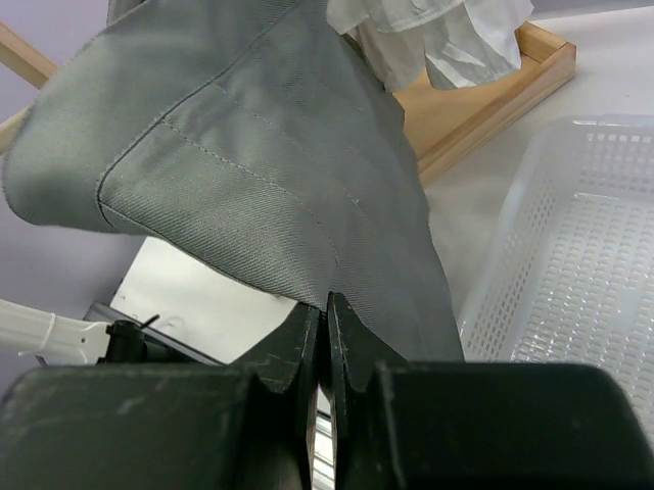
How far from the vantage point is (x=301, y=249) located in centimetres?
13.4

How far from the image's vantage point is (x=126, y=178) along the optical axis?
137 mm

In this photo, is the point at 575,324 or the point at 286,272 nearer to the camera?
the point at 286,272

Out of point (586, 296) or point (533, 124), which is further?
point (533, 124)

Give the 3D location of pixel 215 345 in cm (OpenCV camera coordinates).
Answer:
(-18.5, 17.2, 67.8)

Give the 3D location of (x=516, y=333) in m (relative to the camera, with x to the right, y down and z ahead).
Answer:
(0.226, 0.106, 0.473)

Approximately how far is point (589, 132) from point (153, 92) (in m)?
0.462

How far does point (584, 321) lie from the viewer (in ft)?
1.471

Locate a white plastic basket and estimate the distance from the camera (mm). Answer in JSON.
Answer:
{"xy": [582, 265], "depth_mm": 472}

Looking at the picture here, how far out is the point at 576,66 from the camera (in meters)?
0.590

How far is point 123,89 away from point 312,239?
92mm

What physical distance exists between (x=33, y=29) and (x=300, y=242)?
2.809 ft

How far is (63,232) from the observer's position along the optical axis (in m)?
0.800

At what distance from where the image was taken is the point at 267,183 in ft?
0.478

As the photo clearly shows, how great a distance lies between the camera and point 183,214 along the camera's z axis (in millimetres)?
135

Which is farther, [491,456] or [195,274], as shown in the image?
[195,274]

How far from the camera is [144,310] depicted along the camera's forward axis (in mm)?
798

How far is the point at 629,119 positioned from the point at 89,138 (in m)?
0.492
